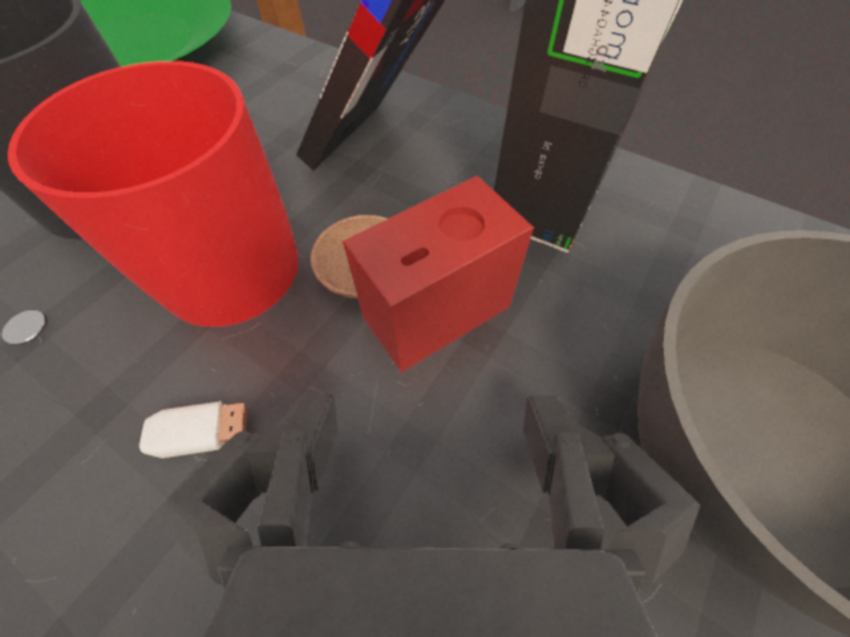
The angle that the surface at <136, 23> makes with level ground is 0°.
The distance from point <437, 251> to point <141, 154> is 0.144 metres.
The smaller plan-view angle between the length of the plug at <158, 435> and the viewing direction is 82°.
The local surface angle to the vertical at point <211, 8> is 67°.
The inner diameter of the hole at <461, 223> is 0.017 metres.
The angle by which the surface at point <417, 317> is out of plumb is 0°.
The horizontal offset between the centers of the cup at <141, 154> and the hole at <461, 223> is 0.117 metres.
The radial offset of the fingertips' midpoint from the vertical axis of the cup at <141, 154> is 0.133 metres.
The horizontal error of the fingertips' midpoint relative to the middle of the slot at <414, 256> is 0.047 metres.
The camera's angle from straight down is 31°.
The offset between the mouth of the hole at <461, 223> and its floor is 0.004 metres.
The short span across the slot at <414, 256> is 0.005 metres.
